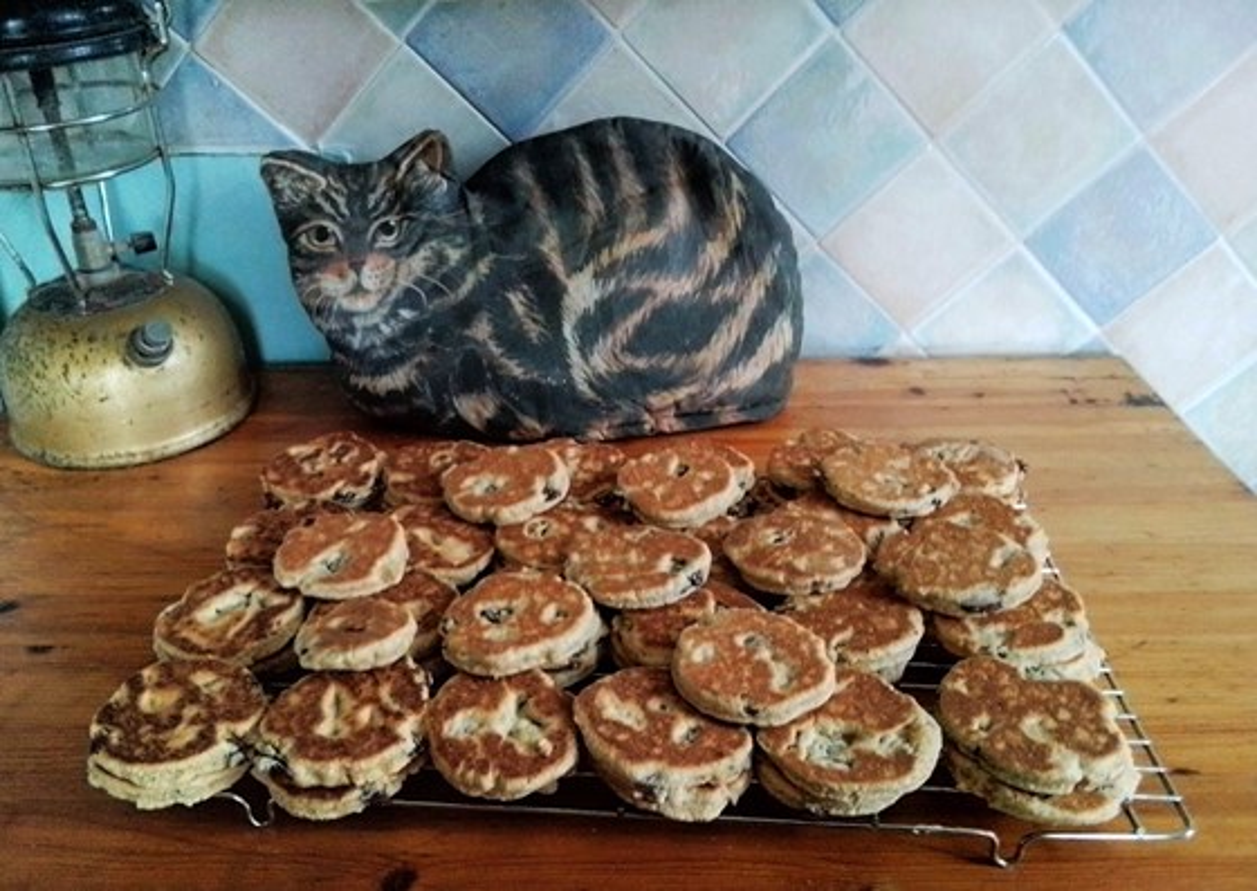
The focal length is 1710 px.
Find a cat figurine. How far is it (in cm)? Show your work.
Location: (548, 281)
Edge pixels: (292, 263), (800, 304)
Size in the image = sqrt((800 - 292)**2 + (304 - 263)**2) = 510 px
Actual size ~ 27.3 cm
Depth = focal length * actual size / size in the image = 1710 * 27.3 / 510 = 91.5 cm
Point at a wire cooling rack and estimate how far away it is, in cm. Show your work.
Location: (903, 815)
Edge pixels: (223, 795), (1179, 795)
Size in the image = 1179 - 223 = 956 px
Actual size ~ 40.4 cm
Depth = focal length * actual size / size in the image = 1710 * 40.4 / 956 = 72.3 cm
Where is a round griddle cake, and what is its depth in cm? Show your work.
Location: (1033, 728)
Edge pixels: (939, 692), (1130, 766)
Size in the image = sqrt((1130 - 939)**2 + (766 - 692)**2) = 205 px
Actual size ~ 8.6 cm
Depth = focal length * actual size / size in the image = 1710 * 8.6 / 205 = 71.7 cm
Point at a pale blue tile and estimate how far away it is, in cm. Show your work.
Location: (827, 138)
Edge pixels: (773, 189), (883, 88)
Size in the image = sqrt((883 - 773)**2 + (189 - 88)**2) = 149 px
Actual size ~ 8.5 cm
Depth = focal length * actual size / size in the image = 1710 * 8.5 / 149 = 97.6 cm
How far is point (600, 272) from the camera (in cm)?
91.5
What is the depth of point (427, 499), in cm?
86.4
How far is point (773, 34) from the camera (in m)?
0.94
